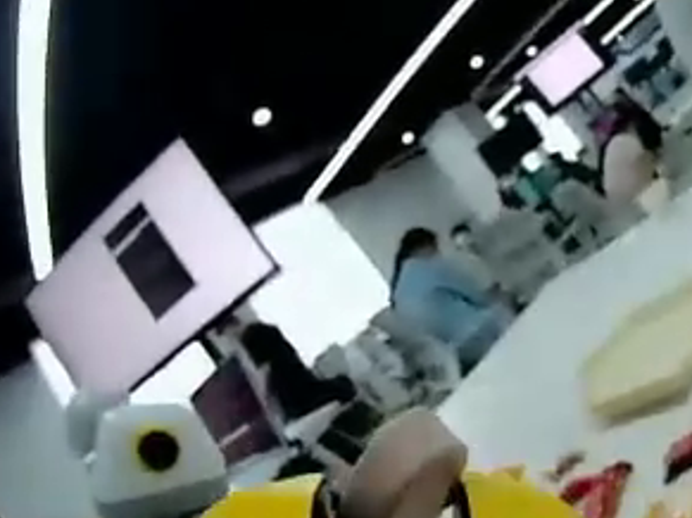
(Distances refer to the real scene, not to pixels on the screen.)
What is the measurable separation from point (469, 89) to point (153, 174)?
5.49 meters

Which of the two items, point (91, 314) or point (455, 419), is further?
point (91, 314)

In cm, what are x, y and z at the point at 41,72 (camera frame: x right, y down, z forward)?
(-126.7, -74.4, 169.1)

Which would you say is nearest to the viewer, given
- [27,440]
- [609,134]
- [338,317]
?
[609,134]

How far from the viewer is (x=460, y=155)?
5.70 m

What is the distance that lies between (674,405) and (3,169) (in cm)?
318.3

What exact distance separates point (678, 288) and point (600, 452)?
23.7cm

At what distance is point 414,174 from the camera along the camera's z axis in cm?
630.0

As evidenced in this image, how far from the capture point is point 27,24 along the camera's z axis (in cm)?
144.8

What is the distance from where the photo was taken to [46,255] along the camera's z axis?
2.90 metres

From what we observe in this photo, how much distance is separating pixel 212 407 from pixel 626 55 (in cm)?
544.5

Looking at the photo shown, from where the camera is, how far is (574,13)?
5099 millimetres

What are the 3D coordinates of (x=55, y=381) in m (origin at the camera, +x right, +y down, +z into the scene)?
(-2.714, 1.140, 4.032)

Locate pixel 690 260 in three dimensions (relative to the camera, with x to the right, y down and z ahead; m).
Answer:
(0.517, 0.005, 0.631)

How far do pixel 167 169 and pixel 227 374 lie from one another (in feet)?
1.49

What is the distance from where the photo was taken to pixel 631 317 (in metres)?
0.55

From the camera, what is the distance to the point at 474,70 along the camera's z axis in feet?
18.52

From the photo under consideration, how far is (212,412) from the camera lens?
1.15 m

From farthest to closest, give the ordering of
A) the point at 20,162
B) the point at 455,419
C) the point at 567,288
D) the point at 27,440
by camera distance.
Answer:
1. the point at 27,440
2. the point at 20,162
3. the point at 567,288
4. the point at 455,419

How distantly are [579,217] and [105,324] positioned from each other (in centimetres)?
228.2

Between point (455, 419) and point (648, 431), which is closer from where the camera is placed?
point (648, 431)

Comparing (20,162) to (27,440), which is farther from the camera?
(27,440)

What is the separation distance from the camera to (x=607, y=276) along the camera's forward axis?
923mm
